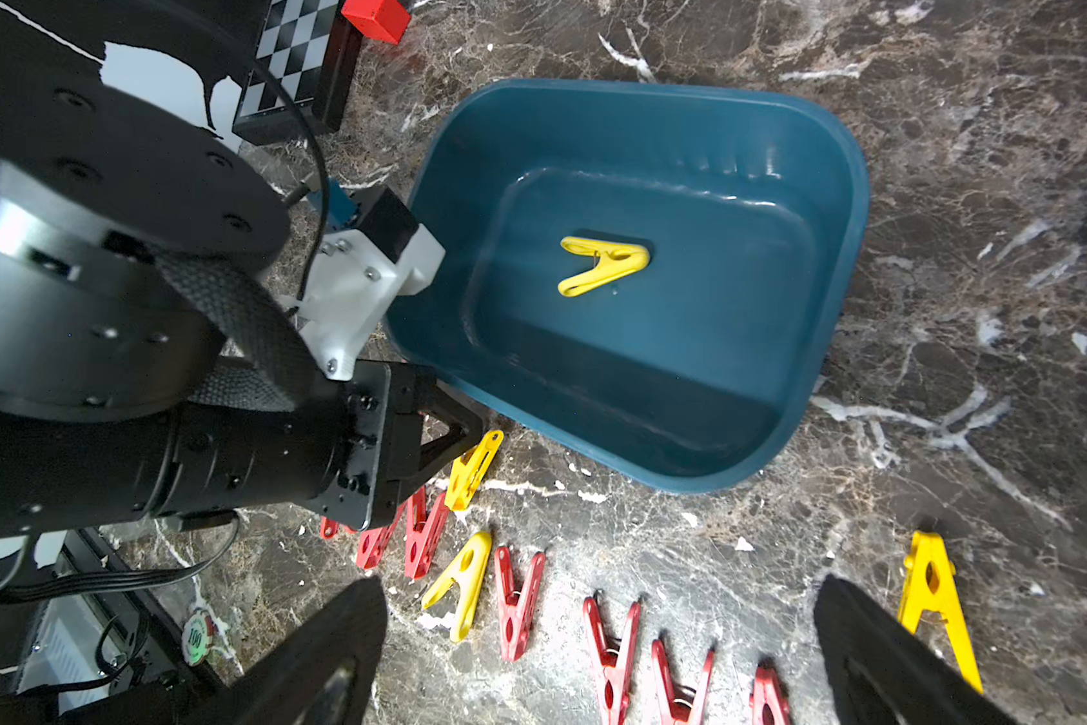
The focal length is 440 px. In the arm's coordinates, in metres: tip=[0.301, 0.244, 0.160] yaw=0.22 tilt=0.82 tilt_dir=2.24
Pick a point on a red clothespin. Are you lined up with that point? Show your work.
Red clothespin: at (614, 658)
Going straight down, the gripper lands at: (719, 525)
Offset right in the picture ≈ -0.057 m
Offset up in the picture ≈ -0.064 m
Picture right, in the arm's axes = (cos(yaw), sin(yaw)) = (cos(0.22), sin(0.22)) = (0.976, 0.218)
Picture up, in the arm's axes = (-sin(yaw), cos(yaw)) = (-0.218, 0.976)
Move = offset right × picture right + offset up × picture up = -0.057 × (0.976, 0.218) + (-0.064) × (-0.218, 0.976) = (-0.042, -0.075) m
Goal = tip + move = (0.301, 0.244) + (-0.042, -0.075) = (0.259, 0.169) m
Length of the move = √((-0.042)² + (-0.075)²) = 0.086 m
Lined up (within 0.02 m)? 0.086 ≥ 0.02, so no
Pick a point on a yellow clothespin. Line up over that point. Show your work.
Yellow clothespin: at (618, 258)
Going straight down, the gripper lands at: (719, 525)
Offset right in the picture ≈ -0.048 m
Offset up in the picture ≈ 0.142 m
Picture right, in the arm's axes = (cos(yaw), sin(yaw)) = (cos(0.22), sin(0.22)) = (0.976, 0.218)
Picture up, in the arm's axes = (-sin(yaw), cos(yaw)) = (-0.218, 0.976)
Move = offset right × picture right + offset up × picture up = -0.048 × (0.976, 0.218) + 0.142 × (-0.218, 0.976) = (-0.078, 0.128) m
Goal = tip + move = (0.301, 0.244) + (-0.078, 0.128) = (0.223, 0.372) m
Length of the move = √((-0.078)² + 0.128²) = 0.150 m
Lined up before the move (within 0.02 m)? 0.150 ≥ 0.02, so no
